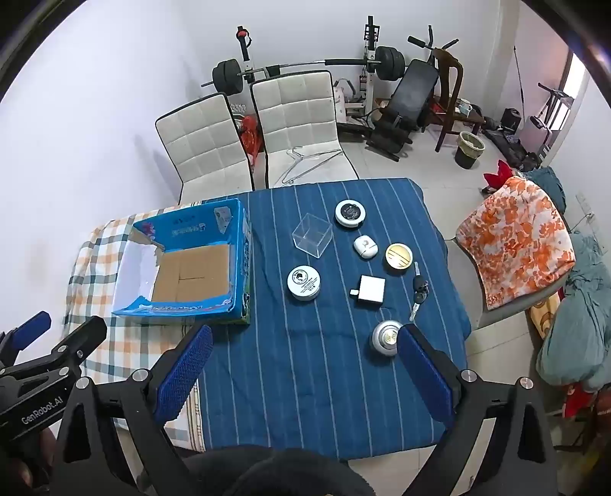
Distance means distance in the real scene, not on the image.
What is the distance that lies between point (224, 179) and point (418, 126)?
1540 millimetres

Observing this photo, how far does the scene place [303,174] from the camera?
106.6 cm

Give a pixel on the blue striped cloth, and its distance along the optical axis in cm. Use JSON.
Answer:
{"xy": [306, 382], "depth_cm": 41.8}

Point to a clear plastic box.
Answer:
[312, 235]

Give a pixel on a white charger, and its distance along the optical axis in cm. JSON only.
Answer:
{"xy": [369, 291], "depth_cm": 47.2}

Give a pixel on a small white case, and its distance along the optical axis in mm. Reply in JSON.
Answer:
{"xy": [365, 246], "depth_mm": 517}

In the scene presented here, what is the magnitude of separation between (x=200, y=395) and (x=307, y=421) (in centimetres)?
24.0

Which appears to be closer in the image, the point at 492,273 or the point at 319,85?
the point at 492,273

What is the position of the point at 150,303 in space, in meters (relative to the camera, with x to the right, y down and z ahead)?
(-0.405, 0.114, 0.515)

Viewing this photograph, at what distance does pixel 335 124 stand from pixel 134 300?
1.18 m

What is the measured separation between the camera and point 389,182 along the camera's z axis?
2.017 feet

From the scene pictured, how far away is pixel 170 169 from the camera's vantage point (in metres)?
1.28

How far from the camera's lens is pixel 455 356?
0.40m

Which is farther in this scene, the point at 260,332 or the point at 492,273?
the point at 492,273

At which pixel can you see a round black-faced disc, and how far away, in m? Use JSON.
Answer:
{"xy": [350, 214], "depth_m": 0.557}

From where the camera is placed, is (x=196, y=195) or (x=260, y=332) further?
(x=196, y=195)

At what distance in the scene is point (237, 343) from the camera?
0.47m

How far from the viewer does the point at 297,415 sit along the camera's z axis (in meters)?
0.39

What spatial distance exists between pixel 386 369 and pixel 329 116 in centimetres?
114.5

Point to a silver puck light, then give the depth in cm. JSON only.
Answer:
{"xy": [386, 338], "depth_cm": 41.7}

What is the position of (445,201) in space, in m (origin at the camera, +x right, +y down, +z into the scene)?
(1.033, -0.426, 1.430)

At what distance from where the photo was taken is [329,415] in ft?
1.26

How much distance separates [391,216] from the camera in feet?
1.85
